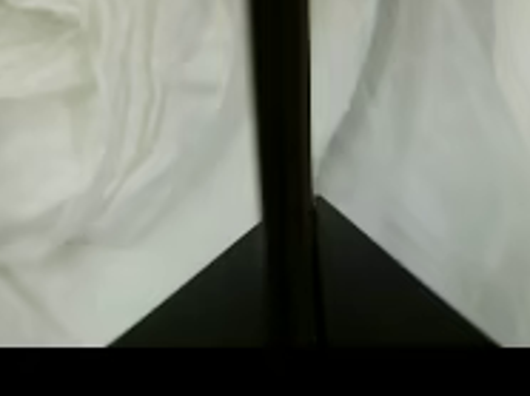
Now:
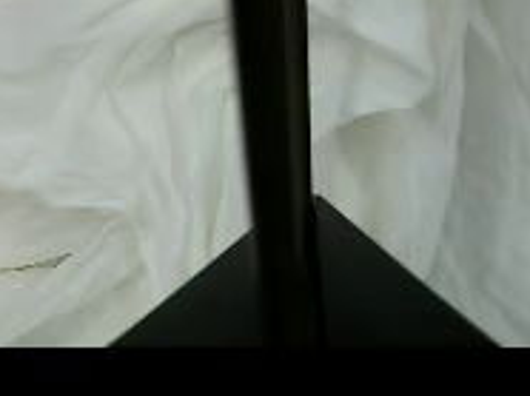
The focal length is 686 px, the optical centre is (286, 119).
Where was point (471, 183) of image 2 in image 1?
[398, 54]
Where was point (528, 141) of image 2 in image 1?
[453, 22]
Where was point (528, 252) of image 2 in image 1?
[448, 121]
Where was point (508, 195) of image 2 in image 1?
[432, 68]
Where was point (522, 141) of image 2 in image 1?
[447, 21]
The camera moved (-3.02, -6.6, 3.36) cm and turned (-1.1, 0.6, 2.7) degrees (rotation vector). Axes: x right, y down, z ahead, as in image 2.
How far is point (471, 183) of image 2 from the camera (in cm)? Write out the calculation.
In image 1: (398, 54)
Lens distortion: small
Corrected for the turn = (398, 54) rotated by (1.1, -0.6, -2.7) degrees = (387, 36)
Disparity in y = 36 − 183 = -147 px
Pixels from centre = 36 − 119 = -83 px
Depth = (focal length × move down − pixels from centre × move ahead) / disparity = (686 × (-6.6) − (-83) × 3.36) / (-147) = (-4527.6 − (-278.88)) / (-147) = -4248.72 / (-147) = 28.9 cm
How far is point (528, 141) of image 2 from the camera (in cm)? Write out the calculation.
In image 1: (453, 22)
Lens distortion: small
Corrected for the turn = (453, 22) rotated by (1.1, -0.6, -2.7) degrees = (441, 1)
Disparity in y = 1 − 141 = -140 px
Pixels from centre = 1 − 119 = -118 px
Depth = (focal length × move down − pixels from centre × move ahead) / disparity = (686 × (-6.6) − (-118) × 3.36) / (-140) = (-4527.6 − (-396.48)) / (-140) = -4131.12 / (-140) = 29.5 cm
